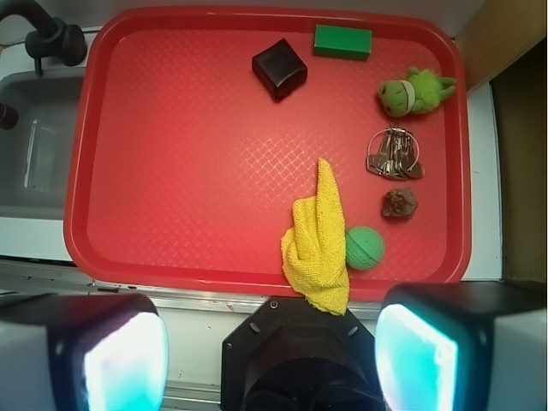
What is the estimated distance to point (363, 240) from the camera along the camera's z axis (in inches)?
11.07

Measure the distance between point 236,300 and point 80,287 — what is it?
18.9cm

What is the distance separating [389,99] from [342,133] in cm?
6.2

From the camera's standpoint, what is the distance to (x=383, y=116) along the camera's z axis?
0.324 m

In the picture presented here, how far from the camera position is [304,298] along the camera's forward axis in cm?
29.0

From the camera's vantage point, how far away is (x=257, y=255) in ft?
1.018

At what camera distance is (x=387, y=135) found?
1.044ft

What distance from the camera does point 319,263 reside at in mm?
275

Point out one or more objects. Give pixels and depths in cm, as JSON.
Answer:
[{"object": "red tray", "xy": [172, 215], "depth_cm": 31.7}, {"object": "black block", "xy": [280, 69], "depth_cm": 31.0}, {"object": "small brown rock", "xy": [400, 203], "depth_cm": 29.6}, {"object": "green plush toy", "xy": [415, 93], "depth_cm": 30.2}, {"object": "green block", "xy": [342, 41], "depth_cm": 31.9}, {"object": "teal ball", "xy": [366, 248], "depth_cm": 27.9}]

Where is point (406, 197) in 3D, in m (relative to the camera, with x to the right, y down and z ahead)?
(0.155, -0.013, 0.295)

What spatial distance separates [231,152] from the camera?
323 millimetres

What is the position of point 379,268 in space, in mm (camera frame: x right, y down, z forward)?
(131, 65, 307)

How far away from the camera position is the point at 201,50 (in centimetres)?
33.4

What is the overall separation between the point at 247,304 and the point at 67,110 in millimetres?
327

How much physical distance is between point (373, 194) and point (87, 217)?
328 millimetres
